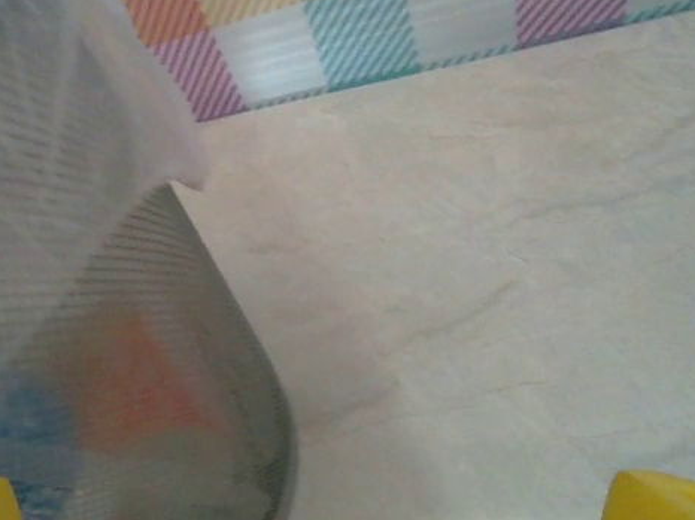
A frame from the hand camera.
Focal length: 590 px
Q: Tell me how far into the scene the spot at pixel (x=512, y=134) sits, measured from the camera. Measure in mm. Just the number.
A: 458
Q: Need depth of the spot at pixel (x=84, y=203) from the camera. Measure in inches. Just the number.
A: 6
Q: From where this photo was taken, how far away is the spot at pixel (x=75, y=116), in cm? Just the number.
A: 15
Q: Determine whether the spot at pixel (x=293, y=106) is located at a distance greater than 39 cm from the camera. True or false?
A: True
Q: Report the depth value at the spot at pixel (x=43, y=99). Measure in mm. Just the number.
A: 137
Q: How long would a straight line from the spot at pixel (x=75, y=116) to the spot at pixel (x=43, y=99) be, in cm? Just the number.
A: 1
